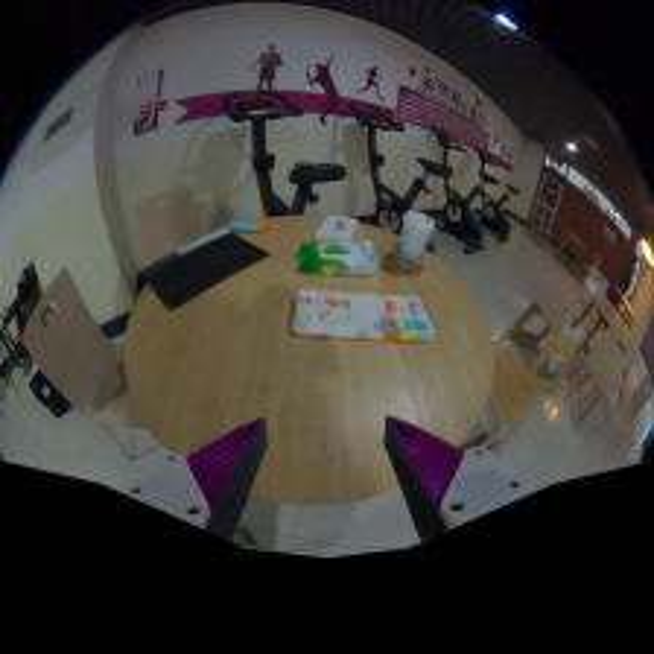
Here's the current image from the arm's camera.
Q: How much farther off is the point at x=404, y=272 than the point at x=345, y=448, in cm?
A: My estimate is 35.1 centimetres.
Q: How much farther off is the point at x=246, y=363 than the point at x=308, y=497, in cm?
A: My estimate is 14.8 centimetres.
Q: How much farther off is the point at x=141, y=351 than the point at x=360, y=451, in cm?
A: My estimate is 7.7 centimetres.
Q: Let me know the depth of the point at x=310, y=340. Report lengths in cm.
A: 48.3 centimetres or so.
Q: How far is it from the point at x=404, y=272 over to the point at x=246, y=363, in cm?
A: Approximately 49.3 centimetres.
